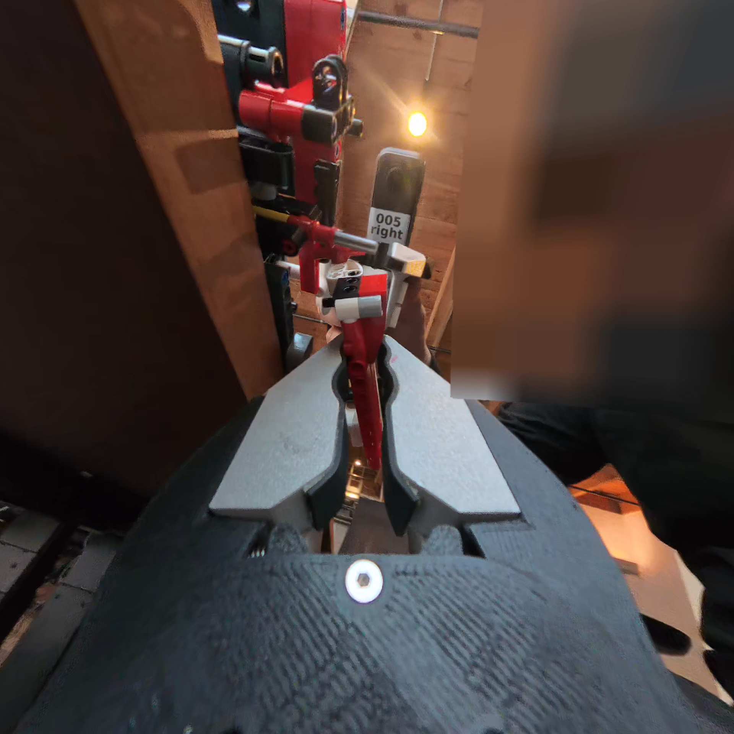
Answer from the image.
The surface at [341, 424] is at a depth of 8.5 cm.
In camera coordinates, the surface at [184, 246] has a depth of 6.6 cm.
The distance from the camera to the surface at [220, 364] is 9.9 cm.
